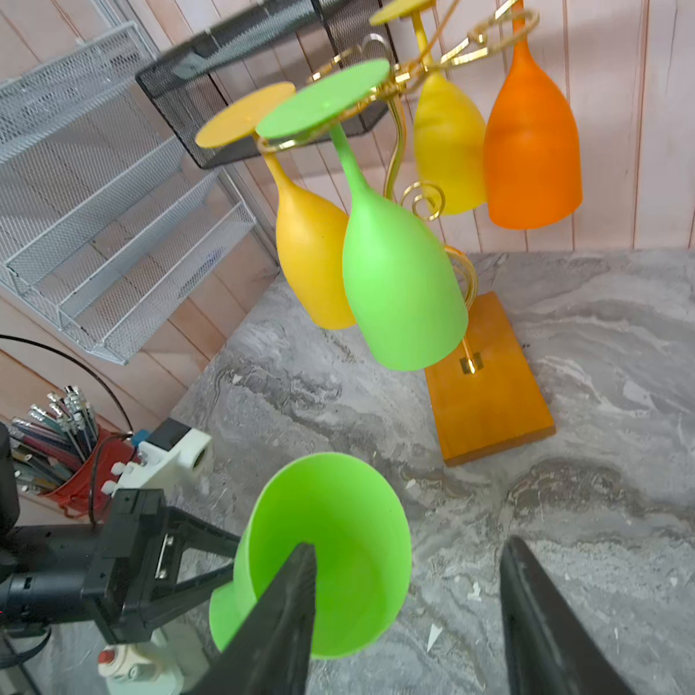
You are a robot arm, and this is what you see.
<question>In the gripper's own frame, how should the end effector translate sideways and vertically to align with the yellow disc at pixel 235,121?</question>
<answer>left: 4.7 in, then up: 3.8 in</answer>
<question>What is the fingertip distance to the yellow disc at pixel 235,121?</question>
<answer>approximately 11.2 in</answer>
